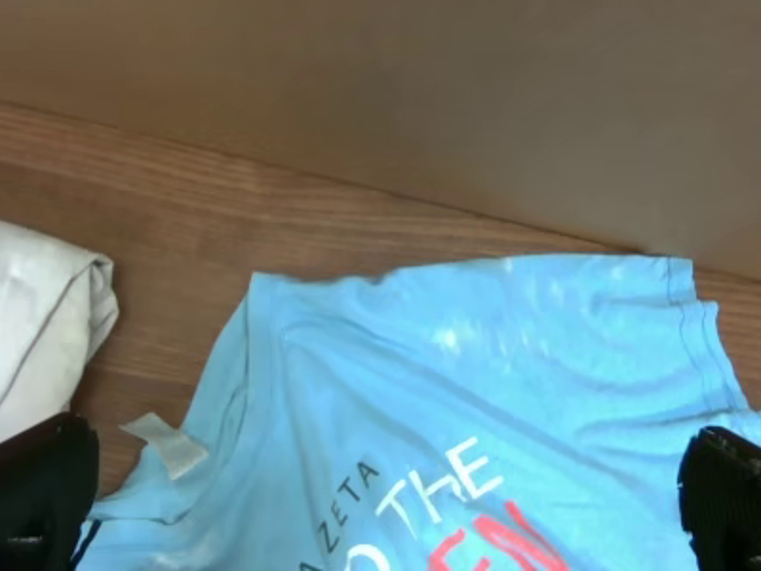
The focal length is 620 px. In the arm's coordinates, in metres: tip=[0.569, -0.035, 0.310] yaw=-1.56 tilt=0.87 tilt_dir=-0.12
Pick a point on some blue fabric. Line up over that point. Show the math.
Blue fabric: pixel (449, 410)
Where the gripper would land: (311, 479)
Offset right in the picture ≈ 0.087 m
Offset up in the picture ≈ 0.043 m
Picture right, in the arm's axes = (cos(yaw), sin(yaw)) = (cos(-1.56), sin(-1.56)) = (0.011, -1.000)
Picture up, in the arm's axes = (-sin(yaw), cos(yaw)) = (1.000, 0.011)
Move = offset right * picture right + offset up * picture up = 0.087 * (0.011, -1.000) + 0.043 * (1.000, 0.011) = (0.044, -0.087) m
Goal = tip + move = (0.569, -0.035) + (0.044, -0.087) = (0.613, -0.122) m
Distance to move = sqrt(0.044^2 + (-0.087)^2) = 0.097 m
Lined up to begin with (within 0.02 m)? 0.097 >= 0.02, so no
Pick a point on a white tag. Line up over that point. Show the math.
White tag: pixel (177, 448)
Where the gripper would land: (311, 479)
Offset right in the picture ≈ -0.082 m
Offset up in the picture ≈ 0.016 m
Picture right, in the arm's axes = (cos(yaw), sin(yaw)) = (cos(-1.56), sin(-1.56)) = (0.011, -1.000)
Picture up, in the arm's axes = (-sin(yaw), cos(yaw)) = (1.000, 0.011)
Move = offset right * picture right + offset up * picture up = -0.082 * (0.011, -1.000) + 0.016 * (1.000, 0.011) = (0.015, 0.082) m
Goal = tip + move = (0.569, -0.035) + (0.015, 0.082) = (0.584, 0.047) m
Distance to move = sqrt(0.015^2 + 0.082^2) = 0.083 m
Lined up to begin with (within 0.02 m)? 0.083 >= 0.02, so no
